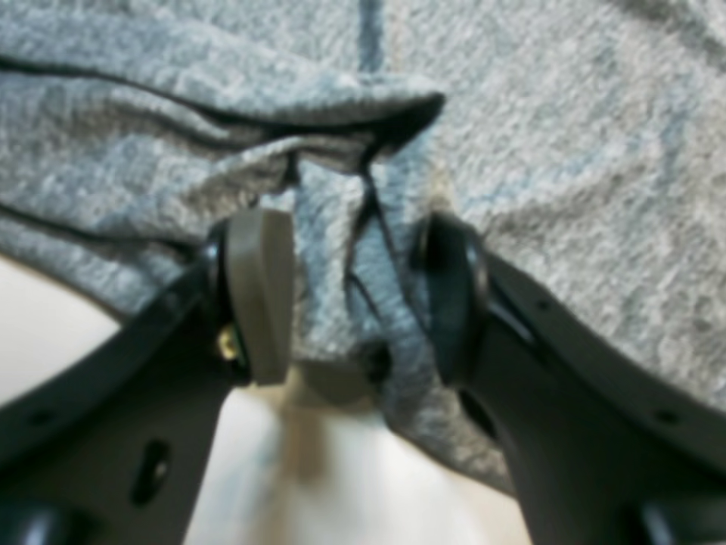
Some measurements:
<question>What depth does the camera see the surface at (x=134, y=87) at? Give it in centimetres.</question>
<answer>Around 12.4 cm.</answer>
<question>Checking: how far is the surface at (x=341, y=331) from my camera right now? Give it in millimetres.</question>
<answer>Its depth is about 128 mm.</answer>
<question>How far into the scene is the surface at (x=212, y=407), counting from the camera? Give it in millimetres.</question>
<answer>The camera is 88 mm from the surface at (x=212, y=407).</answer>
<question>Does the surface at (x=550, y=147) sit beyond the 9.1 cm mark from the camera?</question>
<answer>yes</answer>
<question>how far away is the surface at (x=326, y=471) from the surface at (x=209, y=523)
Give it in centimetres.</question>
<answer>I get 3.9 cm.</answer>
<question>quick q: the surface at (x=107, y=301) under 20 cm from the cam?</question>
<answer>yes</answer>
